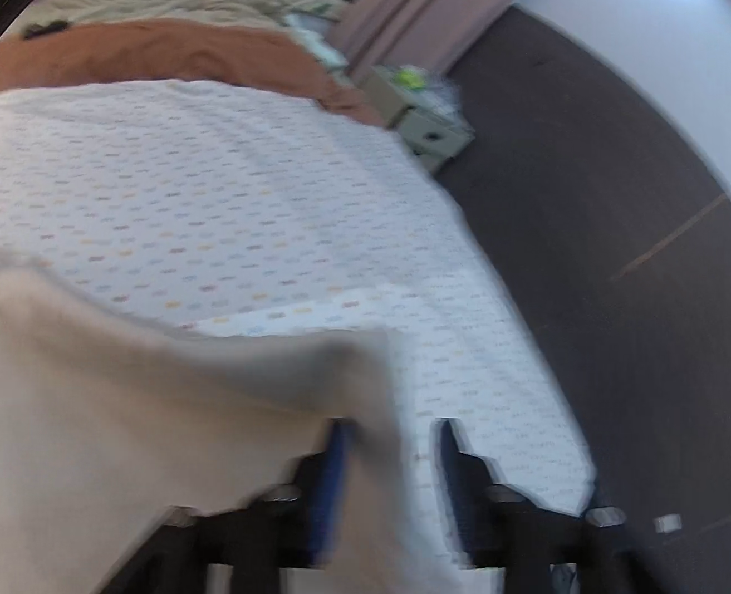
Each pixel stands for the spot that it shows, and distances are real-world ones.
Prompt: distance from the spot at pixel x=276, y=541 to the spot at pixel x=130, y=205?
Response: Best guess: 0.370m.

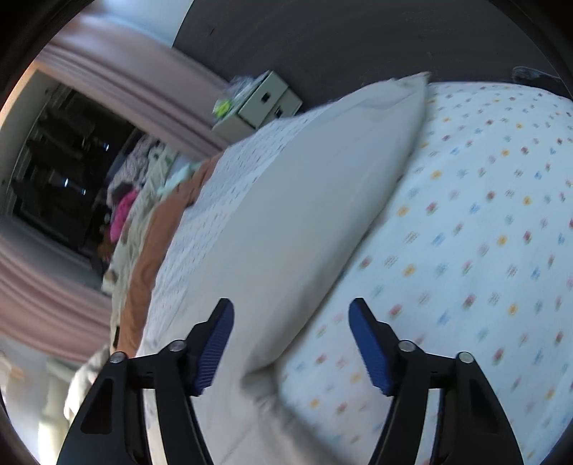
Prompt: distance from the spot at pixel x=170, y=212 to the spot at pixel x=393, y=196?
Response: Best guess: 0.655m.

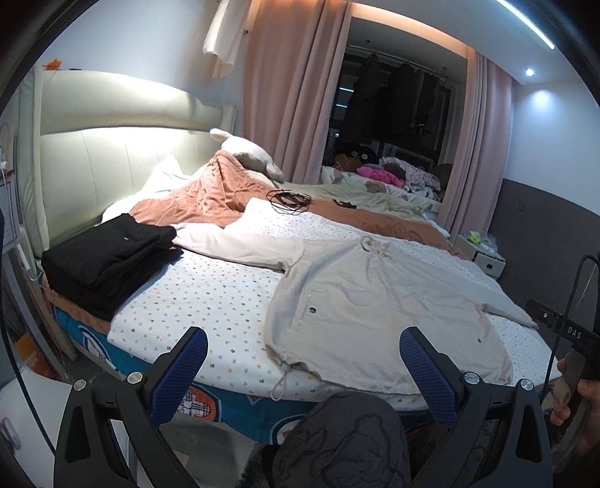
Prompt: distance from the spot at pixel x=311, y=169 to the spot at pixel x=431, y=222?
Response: Best guess: 1.033m.

